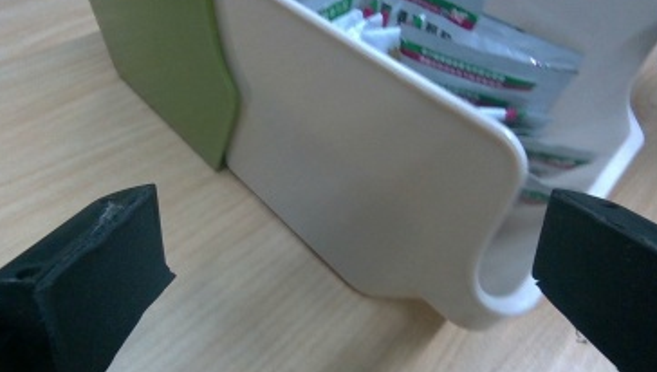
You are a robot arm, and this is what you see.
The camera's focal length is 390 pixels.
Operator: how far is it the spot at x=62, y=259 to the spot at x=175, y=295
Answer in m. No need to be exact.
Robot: 0.12 m
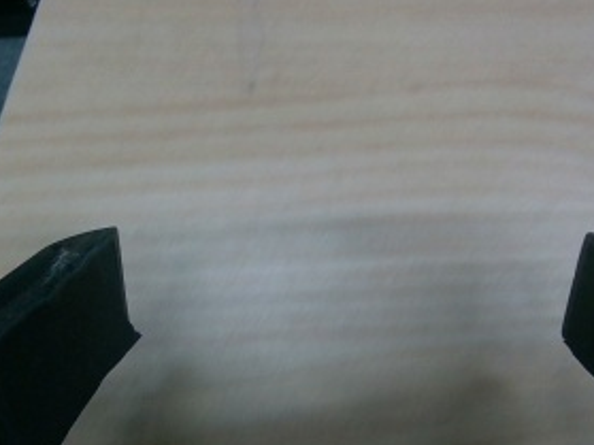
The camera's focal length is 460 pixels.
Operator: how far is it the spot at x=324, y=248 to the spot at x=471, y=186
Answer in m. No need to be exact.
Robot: 0.05 m
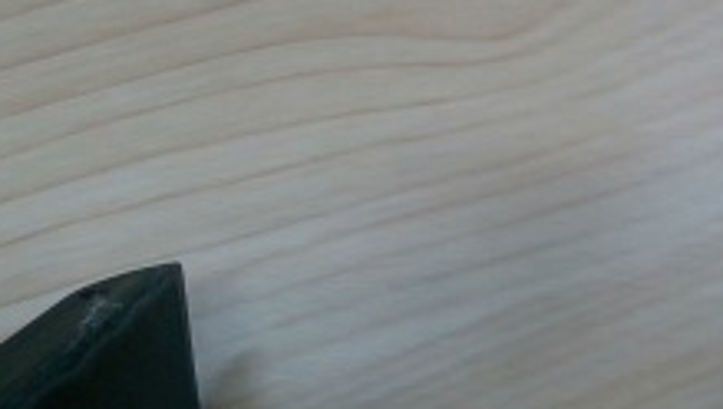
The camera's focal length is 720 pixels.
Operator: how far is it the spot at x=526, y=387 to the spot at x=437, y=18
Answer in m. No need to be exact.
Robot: 0.07 m
